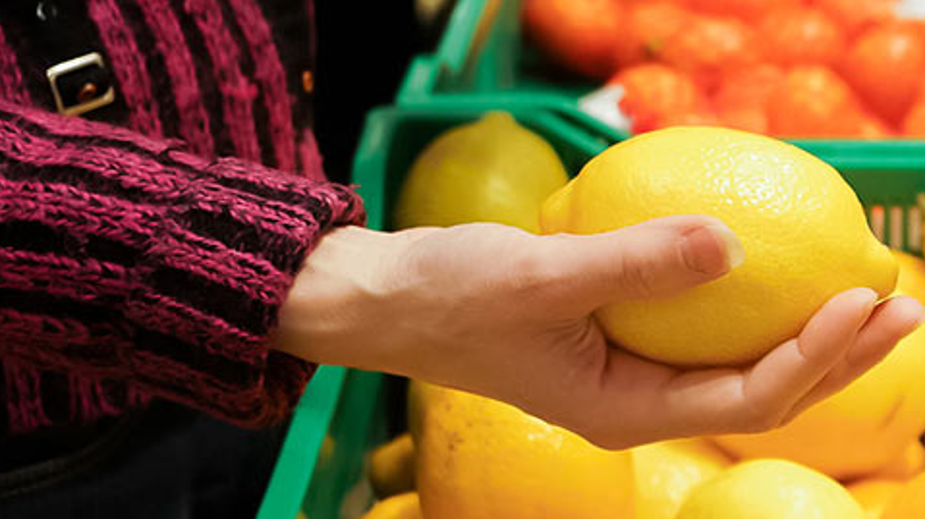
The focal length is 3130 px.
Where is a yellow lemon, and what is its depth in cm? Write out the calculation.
Location: (767, 228)
Endpoints: (545, 201), (893, 274)
Apparent size = √((893 - 545)² + (274 - 201)²) = 356 px
Physical size ≈ 10.0 cm
Depth = focal length × physical size / apparent size = 3130 × 10.0 / 356 = 87.9 cm
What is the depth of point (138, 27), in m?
1.012
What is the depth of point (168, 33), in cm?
102.1
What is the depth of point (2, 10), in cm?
97.7
